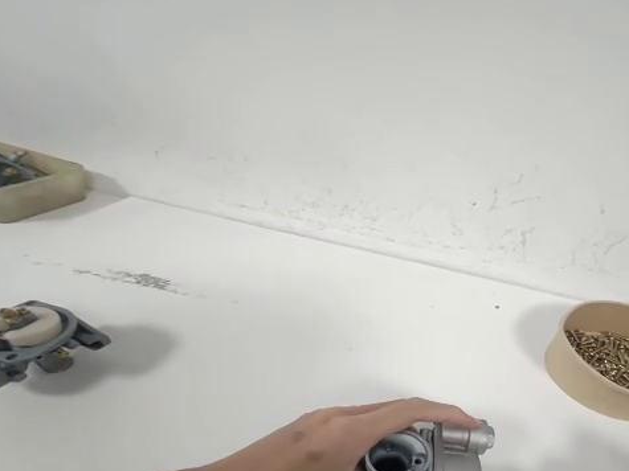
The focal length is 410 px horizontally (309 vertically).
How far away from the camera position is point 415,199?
1.487 feet

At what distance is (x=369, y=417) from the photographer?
0.208 metres

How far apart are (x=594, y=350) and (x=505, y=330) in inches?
3.52

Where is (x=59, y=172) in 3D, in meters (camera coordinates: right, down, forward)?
(-0.278, -0.085, 0.582)

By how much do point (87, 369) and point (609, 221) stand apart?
48.8 cm

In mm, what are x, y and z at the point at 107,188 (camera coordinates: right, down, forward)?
(-252, -70, 632)

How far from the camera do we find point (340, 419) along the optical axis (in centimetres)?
21.2

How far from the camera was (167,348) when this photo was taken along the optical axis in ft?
1.188

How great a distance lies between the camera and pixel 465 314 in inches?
15.83

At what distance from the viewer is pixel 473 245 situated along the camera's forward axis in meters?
0.449

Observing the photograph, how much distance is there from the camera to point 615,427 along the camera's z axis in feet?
0.865

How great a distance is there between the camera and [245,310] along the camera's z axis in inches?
16.21

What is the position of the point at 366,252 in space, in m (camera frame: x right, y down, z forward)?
(0.067, 0.027, 0.523)

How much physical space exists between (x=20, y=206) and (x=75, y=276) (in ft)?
0.506

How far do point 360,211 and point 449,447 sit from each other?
1.140ft

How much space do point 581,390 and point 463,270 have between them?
236 mm

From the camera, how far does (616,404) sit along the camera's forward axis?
25.0 centimetres

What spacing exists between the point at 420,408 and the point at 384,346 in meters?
0.151
